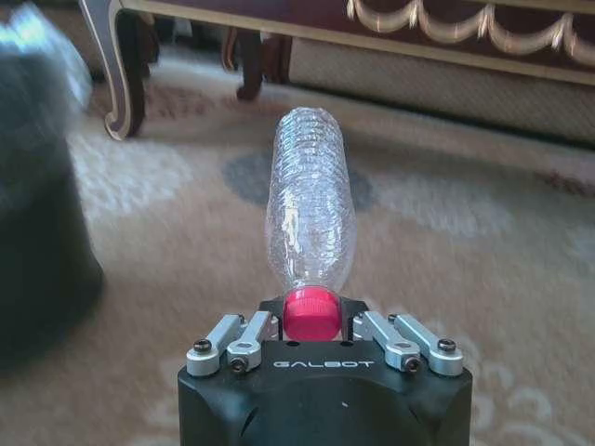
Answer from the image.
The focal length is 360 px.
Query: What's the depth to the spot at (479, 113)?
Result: 165.2 cm
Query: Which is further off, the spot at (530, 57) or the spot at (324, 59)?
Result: The spot at (324, 59)
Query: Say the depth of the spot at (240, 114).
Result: 131.6 cm
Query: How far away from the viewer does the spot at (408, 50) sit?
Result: 63.8 cm
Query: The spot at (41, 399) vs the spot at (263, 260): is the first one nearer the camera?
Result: Yes
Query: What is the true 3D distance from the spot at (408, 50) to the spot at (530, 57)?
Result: 19.0 cm
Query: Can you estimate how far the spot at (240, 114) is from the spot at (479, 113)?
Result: 110.0 cm
